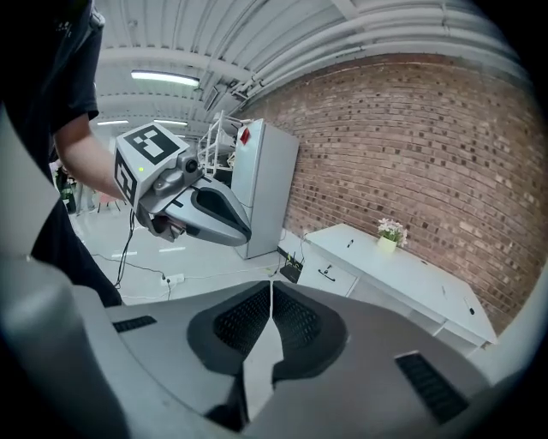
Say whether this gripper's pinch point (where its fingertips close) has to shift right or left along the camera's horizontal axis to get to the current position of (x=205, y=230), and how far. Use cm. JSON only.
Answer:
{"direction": "left", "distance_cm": 7.2}

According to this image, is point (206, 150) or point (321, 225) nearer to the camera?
point (321, 225)

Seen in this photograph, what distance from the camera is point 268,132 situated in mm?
1126

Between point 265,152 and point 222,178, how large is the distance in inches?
51.30

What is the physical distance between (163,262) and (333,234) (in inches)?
68.32

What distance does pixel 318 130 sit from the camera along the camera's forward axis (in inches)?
49.68

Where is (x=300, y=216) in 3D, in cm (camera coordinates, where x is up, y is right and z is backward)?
(1.7, 33.7, -159.3)

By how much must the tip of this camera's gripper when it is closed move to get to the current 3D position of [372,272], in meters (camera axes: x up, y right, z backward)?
(-0.194, 0.461, -0.372)

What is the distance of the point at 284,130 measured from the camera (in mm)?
1670

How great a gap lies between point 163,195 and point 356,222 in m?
1.301

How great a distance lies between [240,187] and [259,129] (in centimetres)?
64.1

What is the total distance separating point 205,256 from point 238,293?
5.438ft

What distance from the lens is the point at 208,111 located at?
113.07 inches

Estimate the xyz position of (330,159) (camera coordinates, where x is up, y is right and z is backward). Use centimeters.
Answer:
(60.1, 59.1, -121.5)

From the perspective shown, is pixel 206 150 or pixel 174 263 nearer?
pixel 174 263

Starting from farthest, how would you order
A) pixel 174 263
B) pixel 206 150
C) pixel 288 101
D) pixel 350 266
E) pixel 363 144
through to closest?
pixel 206 150, pixel 288 101, pixel 174 263, pixel 363 144, pixel 350 266

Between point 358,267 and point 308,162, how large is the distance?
1270mm

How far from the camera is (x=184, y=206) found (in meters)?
0.140

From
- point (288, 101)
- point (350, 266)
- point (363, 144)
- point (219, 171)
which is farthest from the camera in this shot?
point (219, 171)

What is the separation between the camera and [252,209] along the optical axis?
1.348 m

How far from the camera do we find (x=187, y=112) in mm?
3365

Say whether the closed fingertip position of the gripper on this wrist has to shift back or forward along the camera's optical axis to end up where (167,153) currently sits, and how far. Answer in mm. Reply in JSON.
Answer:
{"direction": "forward", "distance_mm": 21}

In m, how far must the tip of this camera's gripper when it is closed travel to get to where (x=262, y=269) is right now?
1.473

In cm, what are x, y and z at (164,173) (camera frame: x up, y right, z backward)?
(5.5, -13.5, -13.0)

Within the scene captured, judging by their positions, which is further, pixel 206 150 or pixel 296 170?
pixel 206 150

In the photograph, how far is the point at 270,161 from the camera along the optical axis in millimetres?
1267

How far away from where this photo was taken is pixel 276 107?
1754 mm
